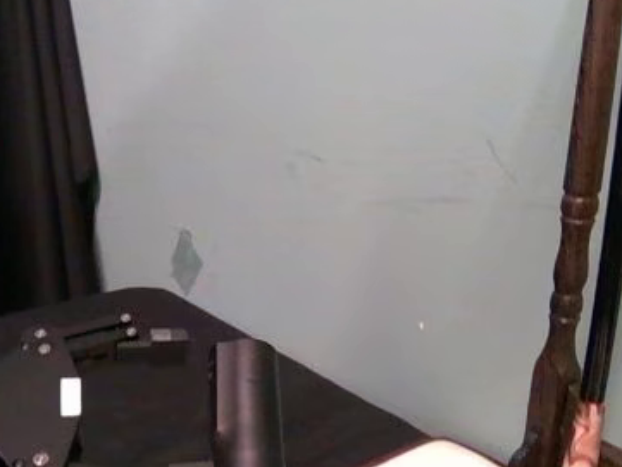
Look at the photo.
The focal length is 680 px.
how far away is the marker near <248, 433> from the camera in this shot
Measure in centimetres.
Roughly 16.2 cm from the viewpoint.
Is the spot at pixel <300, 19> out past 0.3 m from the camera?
Yes.
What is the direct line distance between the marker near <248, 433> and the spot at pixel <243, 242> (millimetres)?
Just about 480 mm.
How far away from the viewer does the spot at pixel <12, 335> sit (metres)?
Close to 0.582 m.
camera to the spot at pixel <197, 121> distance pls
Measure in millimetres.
Looks like 663 mm.
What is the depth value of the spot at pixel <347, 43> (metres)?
Depth: 0.506 m.
